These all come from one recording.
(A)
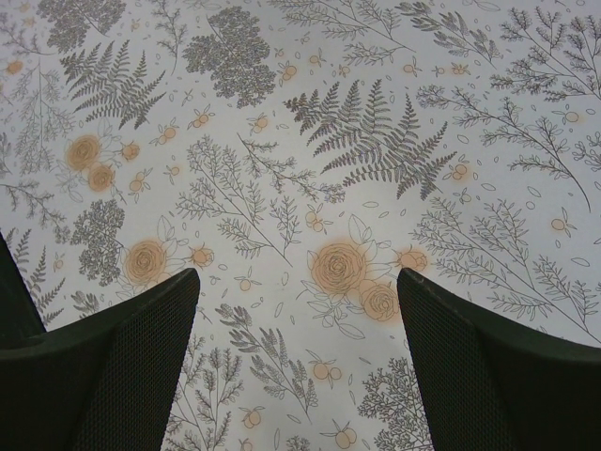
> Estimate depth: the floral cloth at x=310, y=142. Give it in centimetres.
32.4 centimeters
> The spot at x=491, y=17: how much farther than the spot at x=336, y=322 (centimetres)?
4.5 centimeters
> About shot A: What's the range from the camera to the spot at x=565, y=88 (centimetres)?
29.1 centimeters
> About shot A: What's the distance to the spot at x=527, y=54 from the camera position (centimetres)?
30.5 centimeters
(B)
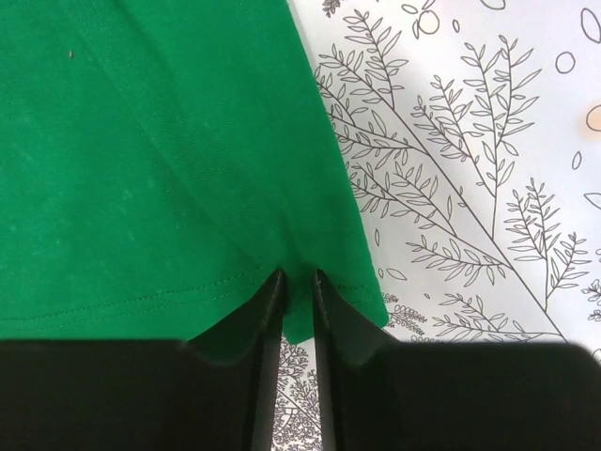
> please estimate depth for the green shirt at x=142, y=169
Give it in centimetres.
14.1 centimeters
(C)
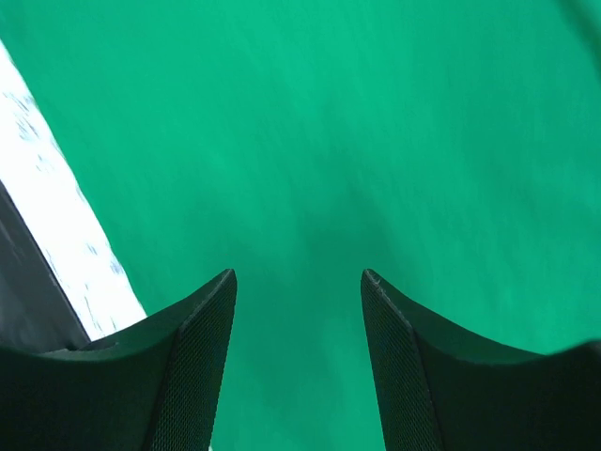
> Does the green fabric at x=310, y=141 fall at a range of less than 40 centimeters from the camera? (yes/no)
yes
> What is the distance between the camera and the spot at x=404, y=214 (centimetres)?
20.6 centimeters
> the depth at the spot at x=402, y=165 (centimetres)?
20.3 centimeters
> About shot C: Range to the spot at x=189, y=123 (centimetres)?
22.4 centimeters
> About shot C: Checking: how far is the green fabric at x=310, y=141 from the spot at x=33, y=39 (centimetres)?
19.6 centimeters
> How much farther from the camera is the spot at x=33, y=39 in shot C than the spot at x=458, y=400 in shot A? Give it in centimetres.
14.4 centimeters
